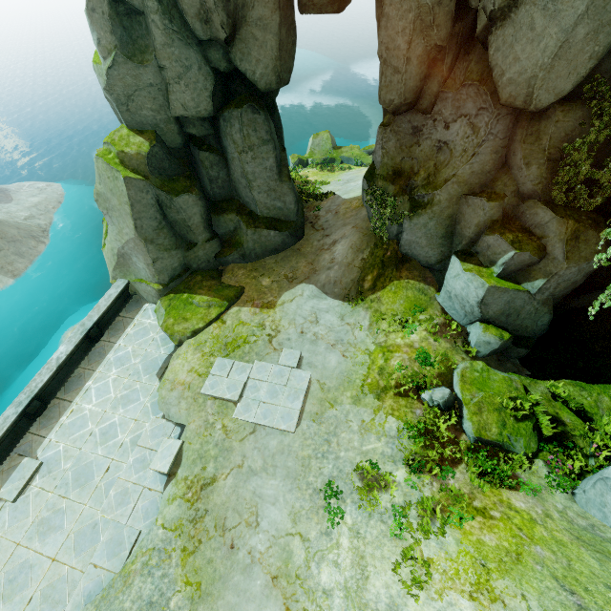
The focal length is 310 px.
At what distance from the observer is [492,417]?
941 centimetres

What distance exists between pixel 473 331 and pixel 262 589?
10.4 m

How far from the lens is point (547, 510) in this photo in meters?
7.53

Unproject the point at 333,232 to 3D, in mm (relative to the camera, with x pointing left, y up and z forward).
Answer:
(-1501, 3892, 16281)

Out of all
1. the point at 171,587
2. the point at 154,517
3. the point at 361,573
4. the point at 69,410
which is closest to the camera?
the point at 361,573

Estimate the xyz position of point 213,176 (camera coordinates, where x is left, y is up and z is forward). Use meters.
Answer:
(4.62, 6.49, 15.32)

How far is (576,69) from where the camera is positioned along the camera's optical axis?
756cm

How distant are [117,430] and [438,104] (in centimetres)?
1686

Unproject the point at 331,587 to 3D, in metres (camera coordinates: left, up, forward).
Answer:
(-0.67, -7.19, 7.79)

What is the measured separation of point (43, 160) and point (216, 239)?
8352 centimetres

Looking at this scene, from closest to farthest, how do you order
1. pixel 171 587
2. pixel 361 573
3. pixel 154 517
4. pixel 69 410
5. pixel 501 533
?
pixel 501 533 < pixel 361 573 < pixel 171 587 < pixel 154 517 < pixel 69 410

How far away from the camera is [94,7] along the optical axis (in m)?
10.2

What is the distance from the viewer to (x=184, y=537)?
30.4ft

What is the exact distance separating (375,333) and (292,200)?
8.28 metres

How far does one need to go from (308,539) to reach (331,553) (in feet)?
2.42

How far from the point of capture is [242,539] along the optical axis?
9.07 m

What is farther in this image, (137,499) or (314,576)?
(137,499)

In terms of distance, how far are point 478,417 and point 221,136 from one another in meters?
15.5

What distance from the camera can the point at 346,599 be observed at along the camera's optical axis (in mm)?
7473

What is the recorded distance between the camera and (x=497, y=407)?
9547mm

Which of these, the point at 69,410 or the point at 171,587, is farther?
the point at 69,410

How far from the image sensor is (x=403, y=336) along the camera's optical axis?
12180mm

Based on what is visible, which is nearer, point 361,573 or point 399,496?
point 361,573
